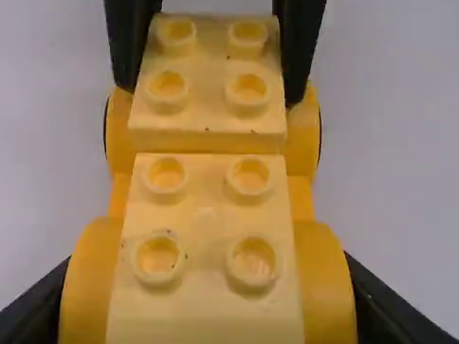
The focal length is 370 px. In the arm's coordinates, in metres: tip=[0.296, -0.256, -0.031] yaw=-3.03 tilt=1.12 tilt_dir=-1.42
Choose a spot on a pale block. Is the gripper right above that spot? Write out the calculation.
Pale block: pixel (207, 85)
Where the gripper would land: (207, 270)
Gap right in the picture: about 0.004 m
Gap up in the picture: about 0.025 m
Picture right, in the arm's axes = (cos(yaw), sin(yaw)) = (cos(-3.03), sin(-3.03)) = (-0.994, -0.111)
Picture up, in the arm's axes = (-sin(yaw), cos(yaw)) = (0.111, -0.994)
Move = gap right * picture right + gap up * picture up = 0.004 * (-0.994, -0.111) + 0.025 * (0.111, -0.994) = (-0.001, -0.025) m
New position = tip + move = (0.296, -0.256) + (-0.001, -0.025) = (0.295, -0.281) m
Length of the move = sqrt((-0.001)^2 + (-0.025)^2) = 0.025 m
Lined up (within 0.02 m)? 0.025 >= 0.02, so no
